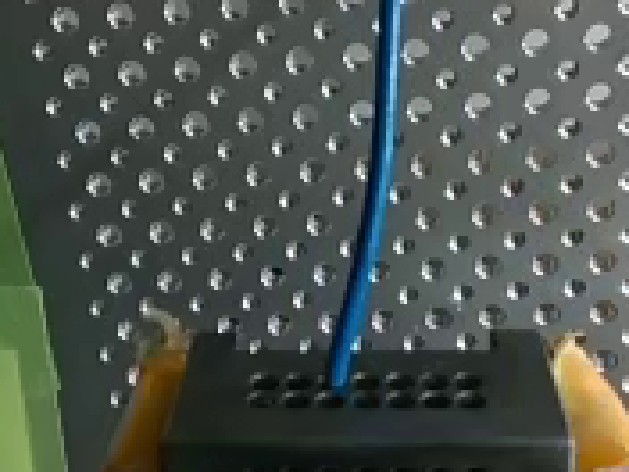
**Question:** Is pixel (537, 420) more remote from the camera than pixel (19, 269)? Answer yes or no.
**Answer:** no

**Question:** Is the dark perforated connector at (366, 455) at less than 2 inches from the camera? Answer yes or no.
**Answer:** no

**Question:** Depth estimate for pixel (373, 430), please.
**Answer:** 4.5 inches

